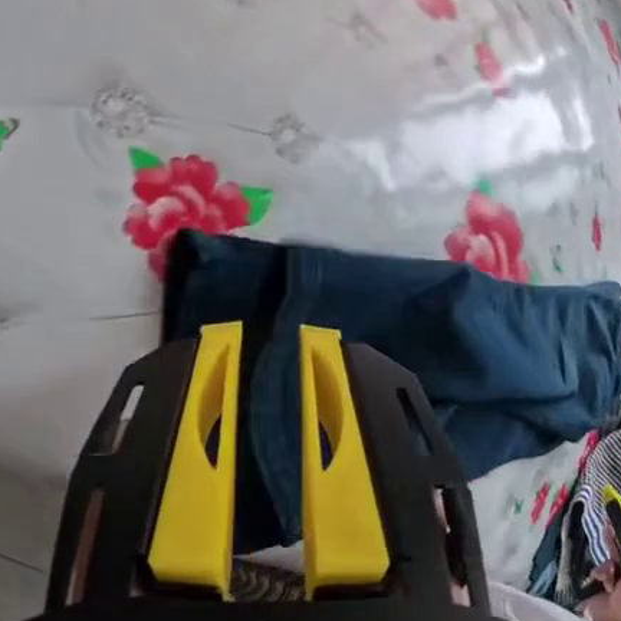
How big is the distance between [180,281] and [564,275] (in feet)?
2.137

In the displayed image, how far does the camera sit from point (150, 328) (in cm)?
22.6

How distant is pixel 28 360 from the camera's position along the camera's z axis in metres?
0.184

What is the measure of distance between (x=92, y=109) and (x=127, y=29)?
0.063 meters

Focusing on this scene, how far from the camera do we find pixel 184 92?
0.234 m

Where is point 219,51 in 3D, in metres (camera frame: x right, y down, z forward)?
(-0.061, -0.182, 0.246)

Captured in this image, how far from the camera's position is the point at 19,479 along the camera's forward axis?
18.7cm

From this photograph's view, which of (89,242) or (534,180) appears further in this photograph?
(534,180)

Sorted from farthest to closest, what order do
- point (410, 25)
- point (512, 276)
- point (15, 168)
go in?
point (512, 276), point (410, 25), point (15, 168)

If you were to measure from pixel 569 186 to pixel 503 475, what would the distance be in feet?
1.728

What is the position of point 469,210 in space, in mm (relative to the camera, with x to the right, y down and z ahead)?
(178, -112, 427)

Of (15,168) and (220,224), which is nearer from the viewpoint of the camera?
(15,168)

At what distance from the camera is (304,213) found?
0.965ft

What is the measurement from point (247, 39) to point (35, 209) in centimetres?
19.3

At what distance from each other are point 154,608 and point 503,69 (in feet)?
2.198

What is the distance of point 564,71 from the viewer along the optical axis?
0.678m

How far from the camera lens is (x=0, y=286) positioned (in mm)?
173

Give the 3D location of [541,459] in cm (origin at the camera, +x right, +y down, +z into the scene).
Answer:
(42.1, 26.1, 63.6)

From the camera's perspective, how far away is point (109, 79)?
8.02 inches

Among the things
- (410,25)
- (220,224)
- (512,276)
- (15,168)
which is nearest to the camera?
(15,168)

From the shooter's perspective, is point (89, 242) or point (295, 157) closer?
point (89, 242)

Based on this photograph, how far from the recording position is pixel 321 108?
0.300 m

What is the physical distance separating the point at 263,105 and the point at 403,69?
180 mm
